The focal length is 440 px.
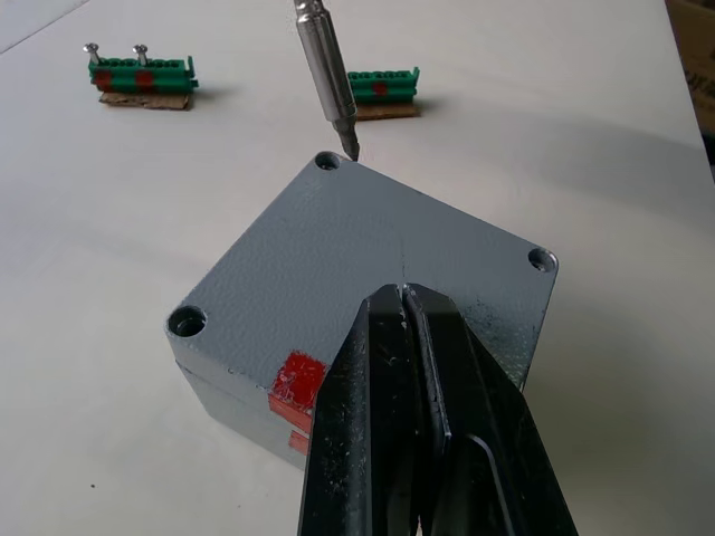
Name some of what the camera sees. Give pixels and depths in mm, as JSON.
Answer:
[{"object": "grey lid", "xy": [369, 257], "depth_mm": 115}]

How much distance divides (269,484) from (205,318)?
6.2 centimetres

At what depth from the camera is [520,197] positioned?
220mm

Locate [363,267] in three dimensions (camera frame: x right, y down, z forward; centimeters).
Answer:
(0.1, 0.0, 11.2)

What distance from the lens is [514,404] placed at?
0.07m

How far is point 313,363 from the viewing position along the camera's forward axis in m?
0.10

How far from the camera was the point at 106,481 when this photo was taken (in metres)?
0.13

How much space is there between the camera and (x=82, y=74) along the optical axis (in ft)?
0.77

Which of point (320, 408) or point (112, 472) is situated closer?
point (320, 408)

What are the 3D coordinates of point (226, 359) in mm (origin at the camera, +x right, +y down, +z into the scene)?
(-29, 20, 95)

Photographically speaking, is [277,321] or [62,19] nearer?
[277,321]

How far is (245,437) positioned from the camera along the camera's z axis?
0.442 feet

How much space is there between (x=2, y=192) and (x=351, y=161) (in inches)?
6.05

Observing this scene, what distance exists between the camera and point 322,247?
11.5 centimetres

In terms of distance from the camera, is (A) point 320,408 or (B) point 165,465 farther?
(B) point 165,465

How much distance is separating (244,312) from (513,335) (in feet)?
0.21

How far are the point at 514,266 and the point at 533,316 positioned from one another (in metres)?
0.01

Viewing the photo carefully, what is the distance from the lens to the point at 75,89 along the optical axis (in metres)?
0.23
